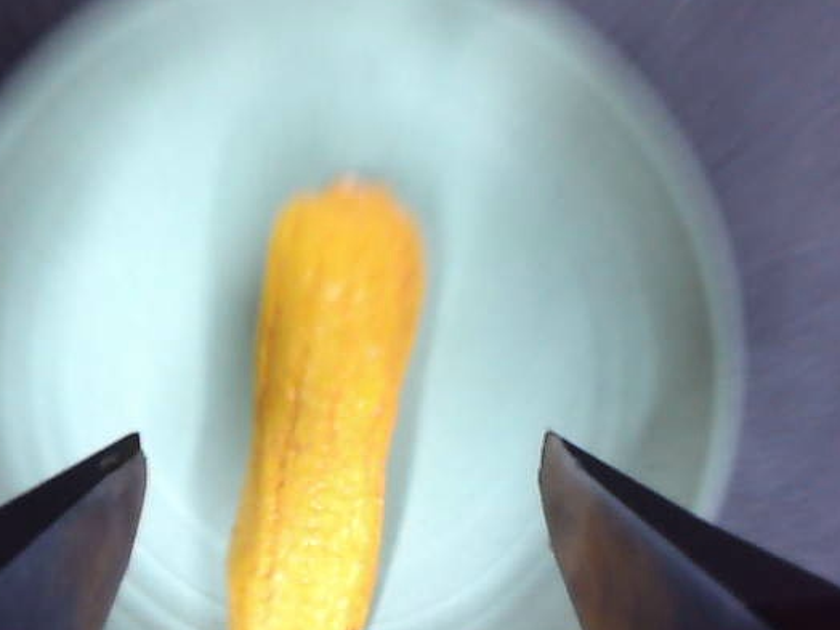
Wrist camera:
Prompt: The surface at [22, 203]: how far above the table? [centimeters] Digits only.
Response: 1.9

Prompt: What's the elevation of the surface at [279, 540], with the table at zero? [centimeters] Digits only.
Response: 3.6

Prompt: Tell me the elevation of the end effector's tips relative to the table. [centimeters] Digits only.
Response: 6.9

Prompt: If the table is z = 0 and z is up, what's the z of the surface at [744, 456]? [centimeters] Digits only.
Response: 0.0

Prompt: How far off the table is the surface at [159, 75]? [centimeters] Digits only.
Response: 1.8

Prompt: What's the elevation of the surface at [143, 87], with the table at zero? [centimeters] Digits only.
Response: 1.8

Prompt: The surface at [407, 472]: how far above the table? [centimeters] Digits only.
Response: 0.0

